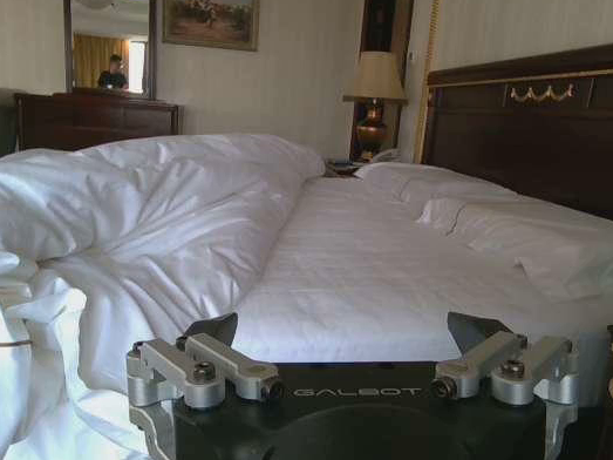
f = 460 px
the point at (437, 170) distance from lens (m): 2.19
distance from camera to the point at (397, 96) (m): 2.88
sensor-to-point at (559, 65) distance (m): 1.57
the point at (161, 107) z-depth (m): 3.54
